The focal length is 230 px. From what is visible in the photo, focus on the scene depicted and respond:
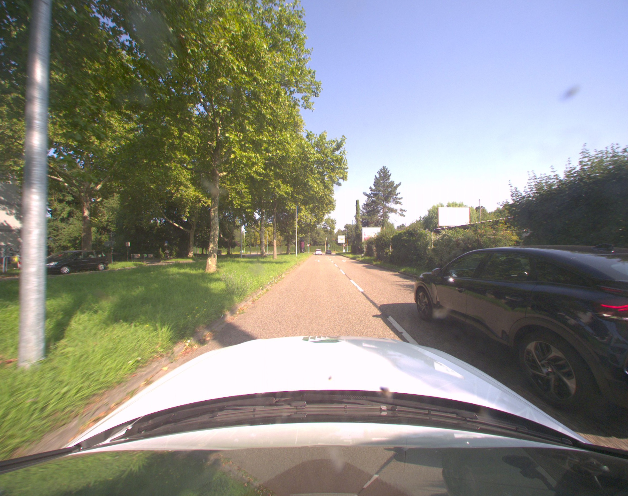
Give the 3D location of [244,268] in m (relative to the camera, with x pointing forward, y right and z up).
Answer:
(13.67, -4.32, -1.25)

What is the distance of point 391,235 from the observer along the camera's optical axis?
859 inches

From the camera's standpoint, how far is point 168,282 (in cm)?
781

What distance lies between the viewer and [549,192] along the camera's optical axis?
5.83 m

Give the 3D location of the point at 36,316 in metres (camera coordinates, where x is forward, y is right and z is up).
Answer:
(4.06, -4.87, -1.19)

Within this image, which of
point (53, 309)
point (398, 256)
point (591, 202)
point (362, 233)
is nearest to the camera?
point (53, 309)

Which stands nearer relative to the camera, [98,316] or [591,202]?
[98,316]

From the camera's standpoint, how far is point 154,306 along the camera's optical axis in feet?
16.4

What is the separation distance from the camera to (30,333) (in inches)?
137

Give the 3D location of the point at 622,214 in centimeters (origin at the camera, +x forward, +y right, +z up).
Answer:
(456, 591, 61)

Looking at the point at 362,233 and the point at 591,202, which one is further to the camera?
the point at 362,233

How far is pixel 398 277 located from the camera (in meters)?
12.5

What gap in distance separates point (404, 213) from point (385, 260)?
31.9m

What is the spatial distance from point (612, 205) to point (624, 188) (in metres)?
0.48

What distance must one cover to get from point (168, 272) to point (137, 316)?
8003 mm

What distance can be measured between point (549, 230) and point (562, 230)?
256 millimetres

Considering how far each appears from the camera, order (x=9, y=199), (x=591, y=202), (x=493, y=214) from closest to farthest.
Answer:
(x=591, y=202) → (x=493, y=214) → (x=9, y=199)

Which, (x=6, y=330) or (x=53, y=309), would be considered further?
(x=53, y=309)

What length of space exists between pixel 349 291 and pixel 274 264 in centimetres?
859

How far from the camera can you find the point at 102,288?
272 inches

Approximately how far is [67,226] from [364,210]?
6161 centimetres

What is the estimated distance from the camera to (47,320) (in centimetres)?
394

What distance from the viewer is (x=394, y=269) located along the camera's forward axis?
15944 millimetres
